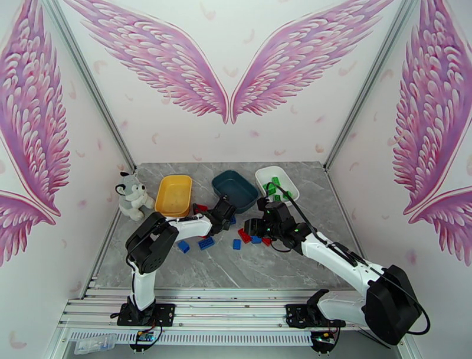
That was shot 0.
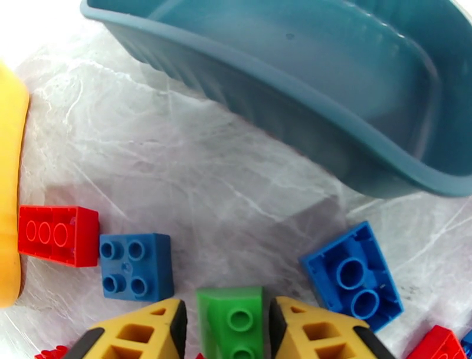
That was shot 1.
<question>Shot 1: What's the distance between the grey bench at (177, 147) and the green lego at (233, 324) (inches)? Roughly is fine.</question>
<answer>4 inches</answer>
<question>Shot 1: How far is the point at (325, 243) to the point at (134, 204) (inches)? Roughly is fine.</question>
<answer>4 inches</answer>
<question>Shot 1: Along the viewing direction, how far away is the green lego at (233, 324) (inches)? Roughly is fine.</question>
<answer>3 inches</answer>
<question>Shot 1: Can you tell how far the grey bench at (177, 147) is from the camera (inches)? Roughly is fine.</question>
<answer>5 inches</answer>
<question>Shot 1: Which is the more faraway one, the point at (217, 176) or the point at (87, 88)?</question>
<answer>the point at (87, 88)</answer>
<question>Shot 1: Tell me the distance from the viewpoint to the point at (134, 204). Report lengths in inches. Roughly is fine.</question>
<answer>5 inches</answer>
